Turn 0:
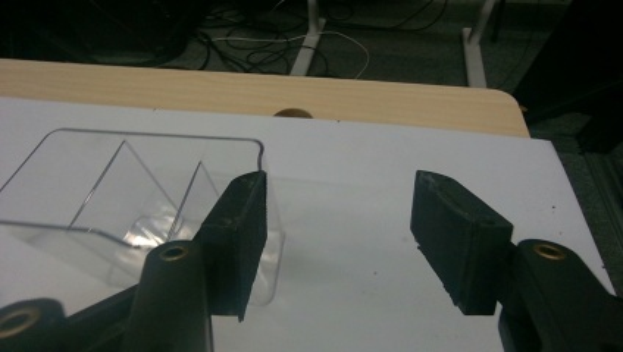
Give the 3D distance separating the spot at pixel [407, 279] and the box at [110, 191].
196 mm.
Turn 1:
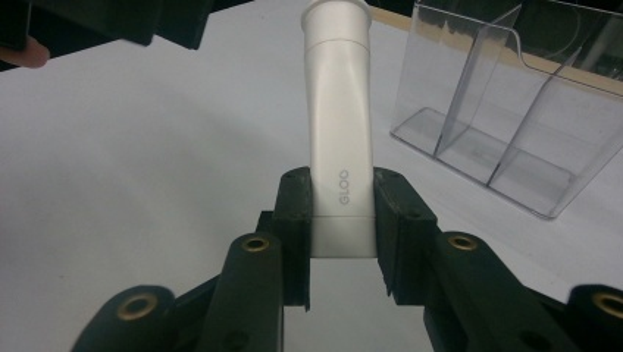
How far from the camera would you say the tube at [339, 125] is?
84 mm.
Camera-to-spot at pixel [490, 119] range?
191 mm.
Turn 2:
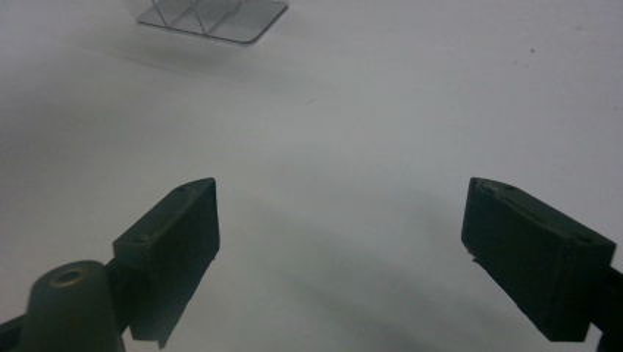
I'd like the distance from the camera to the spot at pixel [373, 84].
190 mm.
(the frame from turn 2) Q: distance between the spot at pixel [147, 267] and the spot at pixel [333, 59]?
181 mm.
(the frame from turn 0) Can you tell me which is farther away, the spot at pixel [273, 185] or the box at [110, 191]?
The spot at pixel [273, 185].
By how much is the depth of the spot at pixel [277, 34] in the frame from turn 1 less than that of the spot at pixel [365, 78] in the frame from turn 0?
955 mm.
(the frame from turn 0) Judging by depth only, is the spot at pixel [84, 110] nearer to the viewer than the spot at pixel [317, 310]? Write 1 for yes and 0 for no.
0
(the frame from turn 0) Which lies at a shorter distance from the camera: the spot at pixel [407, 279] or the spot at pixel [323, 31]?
The spot at pixel [407, 279].
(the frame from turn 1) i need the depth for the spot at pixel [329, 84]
87 mm.
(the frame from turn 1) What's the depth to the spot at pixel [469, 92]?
192 mm.
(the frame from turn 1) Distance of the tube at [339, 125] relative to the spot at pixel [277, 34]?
364 mm.
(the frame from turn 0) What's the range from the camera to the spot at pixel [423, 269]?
226 mm.
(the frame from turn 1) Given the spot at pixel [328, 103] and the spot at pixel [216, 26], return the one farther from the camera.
The spot at pixel [216, 26].
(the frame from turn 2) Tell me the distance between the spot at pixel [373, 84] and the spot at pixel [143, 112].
147 mm.
